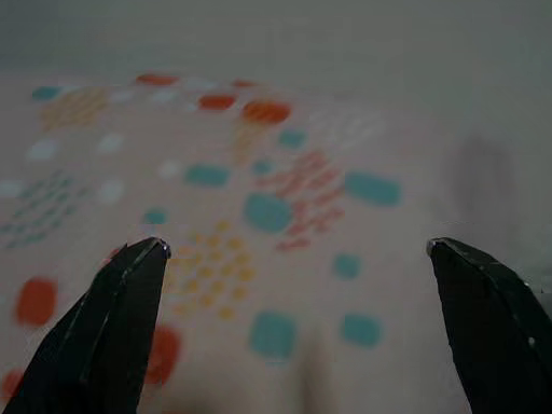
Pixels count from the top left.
Operator: Tell me the distance from the viewpoint to the spot at pixel (390, 352). (in cm) Format: JSON
Robot: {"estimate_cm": 25.8}
Operator: Estimate the distance from the camera to the spot at pixel (12, 9). (in cm) Format: JSON
Robot: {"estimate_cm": 81.9}
Operator: How far is the spot at pixel (243, 85) from me, looking through this camera? (in cm) Format: JSON
Robot: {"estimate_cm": 37.8}
Operator: is the spot at pixel (85, 266) further away than 20cm from cam
Format: JSON
Robot: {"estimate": true}
